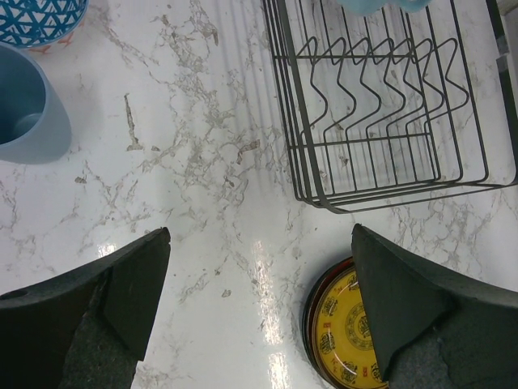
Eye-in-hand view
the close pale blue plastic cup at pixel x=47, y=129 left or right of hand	Left
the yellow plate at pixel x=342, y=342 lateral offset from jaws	9.1 cm right
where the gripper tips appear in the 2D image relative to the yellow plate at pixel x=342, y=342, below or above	Above
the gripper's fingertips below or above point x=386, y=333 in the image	Above
